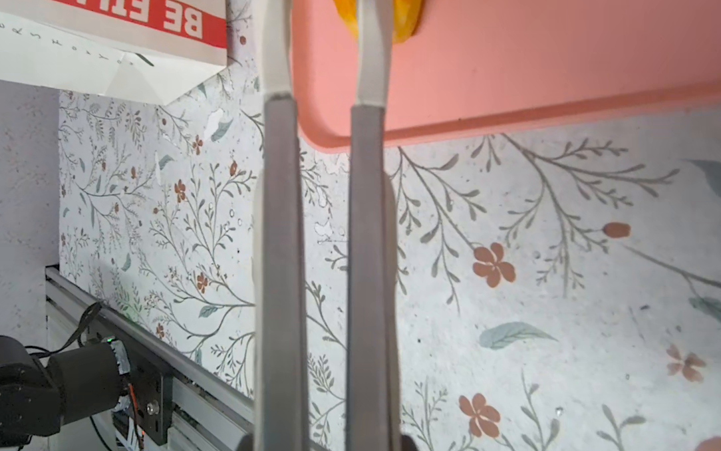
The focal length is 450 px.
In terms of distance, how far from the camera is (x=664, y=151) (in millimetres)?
156

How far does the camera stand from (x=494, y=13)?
18.6cm

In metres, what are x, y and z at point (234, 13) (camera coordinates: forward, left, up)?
(0.312, 0.092, 0.144)

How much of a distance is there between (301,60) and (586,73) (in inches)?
5.96

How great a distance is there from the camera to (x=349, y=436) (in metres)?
0.067

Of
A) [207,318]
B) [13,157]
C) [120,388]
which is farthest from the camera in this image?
[13,157]

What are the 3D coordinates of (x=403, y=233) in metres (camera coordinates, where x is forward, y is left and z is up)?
(0.226, -0.020, -0.003)

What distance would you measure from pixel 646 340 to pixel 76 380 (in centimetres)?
44.3

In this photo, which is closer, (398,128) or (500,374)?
(500,374)

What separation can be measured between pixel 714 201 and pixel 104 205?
0.526 metres

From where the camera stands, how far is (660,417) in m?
0.162

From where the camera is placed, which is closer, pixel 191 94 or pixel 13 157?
pixel 191 94

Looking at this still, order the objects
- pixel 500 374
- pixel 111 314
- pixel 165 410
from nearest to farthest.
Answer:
1. pixel 500 374
2. pixel 165 410
3. pixel 111 314

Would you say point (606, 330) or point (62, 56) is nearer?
point (606, 330)

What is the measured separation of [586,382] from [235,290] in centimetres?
23.1

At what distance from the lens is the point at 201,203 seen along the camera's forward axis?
350 mm

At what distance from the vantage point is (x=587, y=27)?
16.5cm

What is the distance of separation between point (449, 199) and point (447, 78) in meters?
0.051

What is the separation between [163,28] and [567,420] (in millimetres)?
293

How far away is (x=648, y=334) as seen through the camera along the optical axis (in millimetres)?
162

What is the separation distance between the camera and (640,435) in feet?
0.544

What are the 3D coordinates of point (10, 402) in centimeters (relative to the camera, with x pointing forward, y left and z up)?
(34.7, 28.5, -13.4)

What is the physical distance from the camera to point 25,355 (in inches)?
14.85
